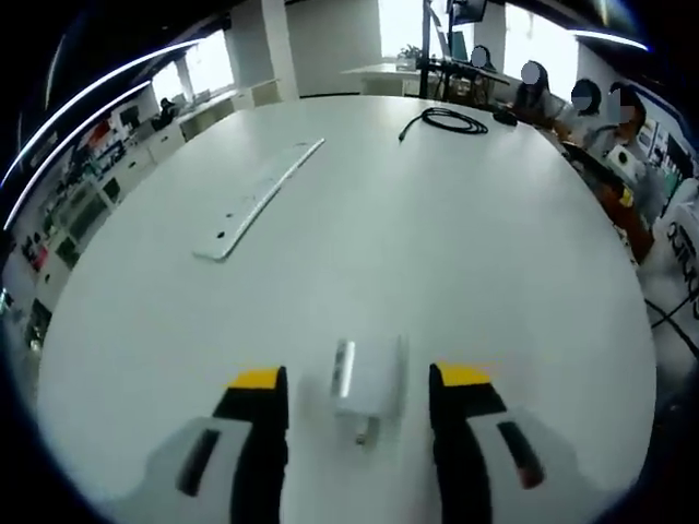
What's the distance from my viewpoint to the point at <257, 247>? A rough figure will do.
=> The camera is 0.22 m from the point at <257, 247>.
What's the distance from my viewpoint to the point at <474, 114>? A rough figure will do.
=> The camera is 0.51 m from the point at <474, 114>.
What's the distance from my viewpoint to the point at <311, 439>? A rough figure will do.
=> The camera is 0.11 m from the point at <311, 439>.
What's the distance from my viewpoint to the point at <321, 449>? A rough figure will do.
=> The camera is 0.11 m from the point at <321, 449>.
